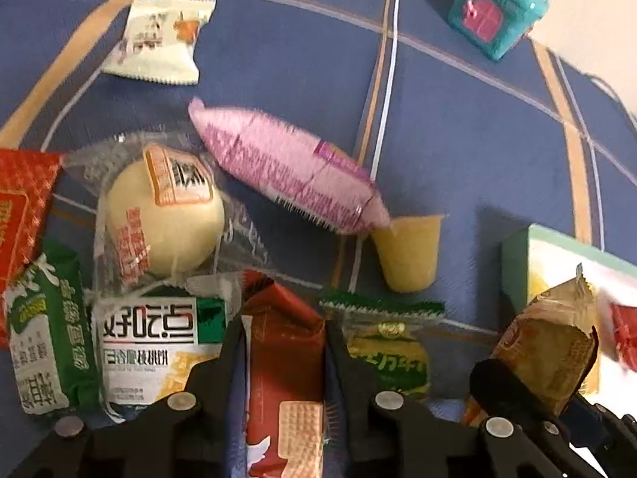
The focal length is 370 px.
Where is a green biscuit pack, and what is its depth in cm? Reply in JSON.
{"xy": [49, 333], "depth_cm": 12.0}
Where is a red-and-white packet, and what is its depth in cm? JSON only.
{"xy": [12, 197], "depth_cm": 16.6}
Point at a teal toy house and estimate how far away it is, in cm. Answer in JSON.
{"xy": [495, 8], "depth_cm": 24.6}
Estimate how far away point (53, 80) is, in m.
0.206
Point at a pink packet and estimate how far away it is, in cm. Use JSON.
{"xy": [299, 170], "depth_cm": 15.6}
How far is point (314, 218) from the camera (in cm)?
16.3
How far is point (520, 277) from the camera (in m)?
0.181
